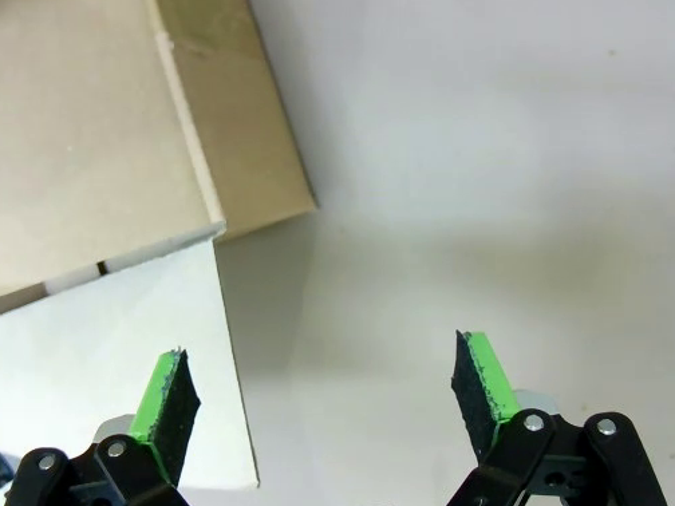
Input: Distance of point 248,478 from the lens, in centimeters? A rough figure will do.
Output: Close to 23 centimeters.
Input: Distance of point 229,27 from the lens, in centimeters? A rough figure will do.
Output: Close to 26 centimeters.
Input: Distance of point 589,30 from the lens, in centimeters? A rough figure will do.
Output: Close to 23 centimeters.
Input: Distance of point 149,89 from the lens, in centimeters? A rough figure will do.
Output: Close to 21 centimeters.
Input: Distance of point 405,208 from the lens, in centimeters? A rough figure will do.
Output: Close to 29 centimeters.
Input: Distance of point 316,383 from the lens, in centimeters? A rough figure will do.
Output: Close to 35 centimeters.
